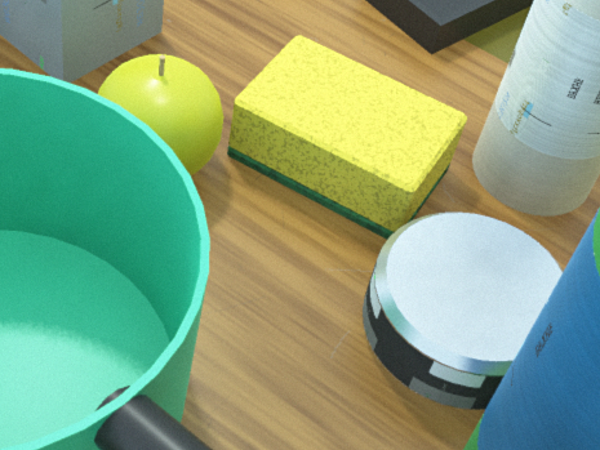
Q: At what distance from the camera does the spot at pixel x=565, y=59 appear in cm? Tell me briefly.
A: Depth: 46.3 cm.
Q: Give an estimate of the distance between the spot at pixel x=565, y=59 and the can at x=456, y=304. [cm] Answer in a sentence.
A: It comes to 11.5 cm.
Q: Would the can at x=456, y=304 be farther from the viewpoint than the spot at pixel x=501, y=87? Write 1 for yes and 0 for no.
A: 0
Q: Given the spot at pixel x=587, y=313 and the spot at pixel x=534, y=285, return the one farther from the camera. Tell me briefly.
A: Probably the spot at pixel x=534, y=285.
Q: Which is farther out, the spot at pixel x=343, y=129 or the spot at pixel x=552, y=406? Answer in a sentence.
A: The more distant is the spot at pixel x=343, y=129.
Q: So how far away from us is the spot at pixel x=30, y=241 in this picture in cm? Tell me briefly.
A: Somewhere near 46.8 cm.
